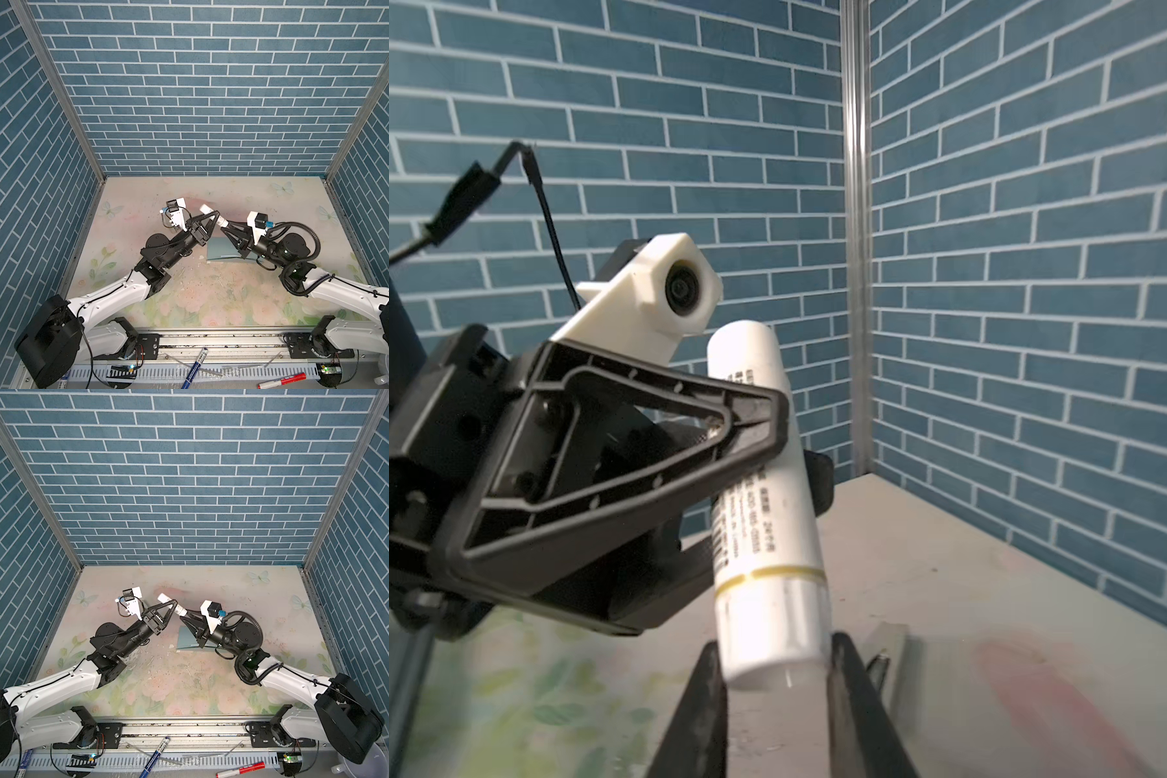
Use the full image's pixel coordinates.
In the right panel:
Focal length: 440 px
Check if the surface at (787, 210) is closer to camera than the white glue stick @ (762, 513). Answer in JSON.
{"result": false}
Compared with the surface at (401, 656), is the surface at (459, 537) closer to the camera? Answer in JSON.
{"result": true}
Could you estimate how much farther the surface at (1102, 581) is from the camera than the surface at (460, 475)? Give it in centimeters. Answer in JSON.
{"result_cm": 43.2}
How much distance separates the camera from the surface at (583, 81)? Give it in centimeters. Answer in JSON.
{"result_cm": 57.4}
